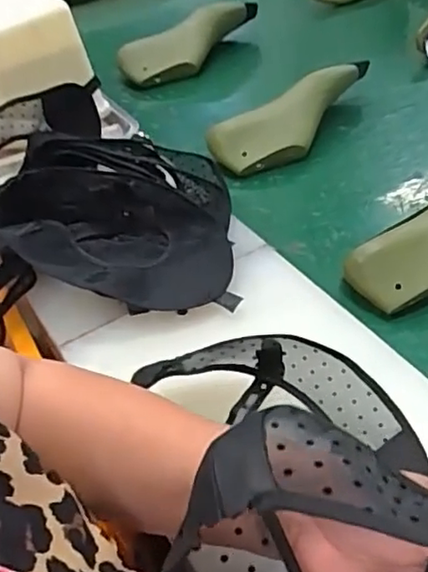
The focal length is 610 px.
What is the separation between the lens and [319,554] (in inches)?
11.79

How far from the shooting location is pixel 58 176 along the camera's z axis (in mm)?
719

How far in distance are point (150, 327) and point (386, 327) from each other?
248 millimetres

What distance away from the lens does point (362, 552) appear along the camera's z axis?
0.282 metres

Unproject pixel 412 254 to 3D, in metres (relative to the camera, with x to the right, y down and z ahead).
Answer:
(0.215, -0.034, 0.639)

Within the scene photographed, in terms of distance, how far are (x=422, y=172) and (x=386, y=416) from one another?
473mm

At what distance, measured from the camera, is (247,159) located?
0.880m

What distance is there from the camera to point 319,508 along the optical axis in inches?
9.22

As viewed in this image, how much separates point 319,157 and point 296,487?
737 mm

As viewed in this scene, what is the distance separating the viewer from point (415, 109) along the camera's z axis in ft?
3.325

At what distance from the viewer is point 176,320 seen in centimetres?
61.5

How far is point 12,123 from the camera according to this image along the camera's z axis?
790 millimetres

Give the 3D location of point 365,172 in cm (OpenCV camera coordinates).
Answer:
(21.8, -16.2, 85.7)

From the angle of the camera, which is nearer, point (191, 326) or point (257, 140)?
point (191, 326)

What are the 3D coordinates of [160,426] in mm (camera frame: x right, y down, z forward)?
(-29, 80, 350)

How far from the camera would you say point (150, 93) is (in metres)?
1.173

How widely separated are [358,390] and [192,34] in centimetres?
89.8

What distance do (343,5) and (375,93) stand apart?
1.570ft

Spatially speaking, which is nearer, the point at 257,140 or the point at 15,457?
the point at 15,457

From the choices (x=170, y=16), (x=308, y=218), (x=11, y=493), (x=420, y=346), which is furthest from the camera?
(x=170, y=16)

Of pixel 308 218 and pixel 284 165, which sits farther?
pixel 284 165

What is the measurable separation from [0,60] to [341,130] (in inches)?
19.65

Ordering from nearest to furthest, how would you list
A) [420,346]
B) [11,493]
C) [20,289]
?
1. [11,493]
2. [420,346]
3. [20,289]
